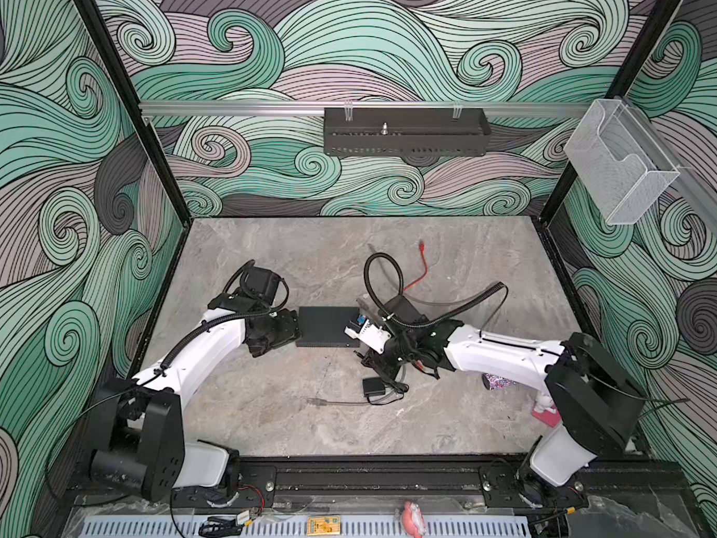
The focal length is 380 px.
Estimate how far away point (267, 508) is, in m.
0.724
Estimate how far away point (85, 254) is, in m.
0.816
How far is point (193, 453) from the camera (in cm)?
54.4
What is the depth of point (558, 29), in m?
0.859
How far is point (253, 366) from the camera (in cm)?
92.1
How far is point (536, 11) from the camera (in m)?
0.834
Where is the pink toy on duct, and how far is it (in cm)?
(414, 520), 66.8 cm
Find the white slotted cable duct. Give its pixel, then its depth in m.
(95, 527), 0.707 m
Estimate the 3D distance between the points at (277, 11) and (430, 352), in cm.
78.0
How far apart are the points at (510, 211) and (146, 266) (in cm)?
114.9
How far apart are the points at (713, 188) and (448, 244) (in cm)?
61.3
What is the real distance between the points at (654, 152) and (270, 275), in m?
0.859
